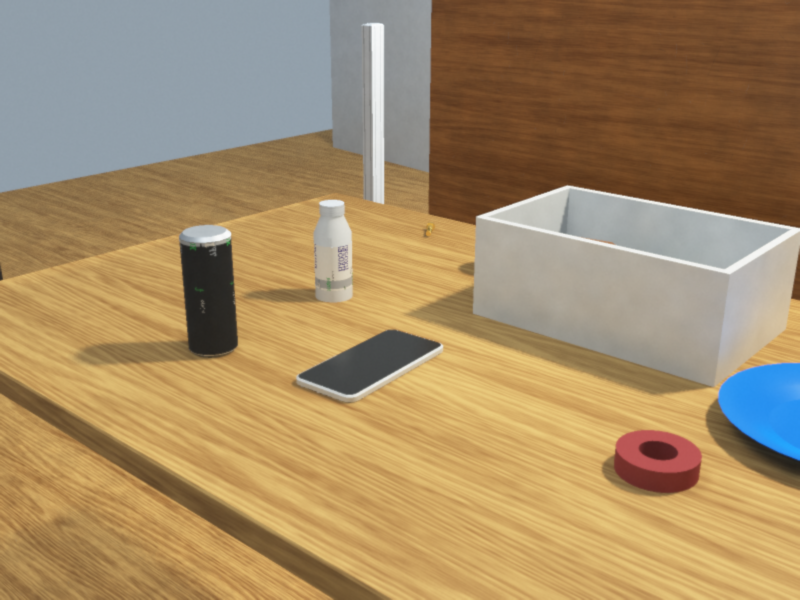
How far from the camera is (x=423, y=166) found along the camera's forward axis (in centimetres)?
559.8

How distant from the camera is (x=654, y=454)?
781 mm

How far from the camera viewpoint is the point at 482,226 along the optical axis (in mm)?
1053

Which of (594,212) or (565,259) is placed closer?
(565,259)

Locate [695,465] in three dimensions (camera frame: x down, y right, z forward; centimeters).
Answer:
(13.4, 23.9, 73.9)

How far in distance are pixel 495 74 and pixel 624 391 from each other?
3.036 ft

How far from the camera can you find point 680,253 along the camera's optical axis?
3.634 feet

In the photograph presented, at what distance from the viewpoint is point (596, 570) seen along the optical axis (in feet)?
2.113

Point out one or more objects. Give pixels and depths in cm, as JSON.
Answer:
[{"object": "bottle", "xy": [333, 254], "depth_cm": 111.0}, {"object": "phone", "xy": [369, 365], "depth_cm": 94.1}]

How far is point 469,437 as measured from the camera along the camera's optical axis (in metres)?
0.819

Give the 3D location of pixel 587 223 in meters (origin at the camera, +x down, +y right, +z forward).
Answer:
(-0.099, 0.242, 1.182)

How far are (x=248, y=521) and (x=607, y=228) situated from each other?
65.2 centimetres

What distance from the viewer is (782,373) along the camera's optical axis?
90.7 cm

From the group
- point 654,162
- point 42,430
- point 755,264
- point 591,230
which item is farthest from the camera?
point 42,430

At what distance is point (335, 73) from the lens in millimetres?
6065

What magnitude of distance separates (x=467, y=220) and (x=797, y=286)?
640 mm

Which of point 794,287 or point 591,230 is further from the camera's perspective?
point 794,287

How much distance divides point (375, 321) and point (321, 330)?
0.067 metres
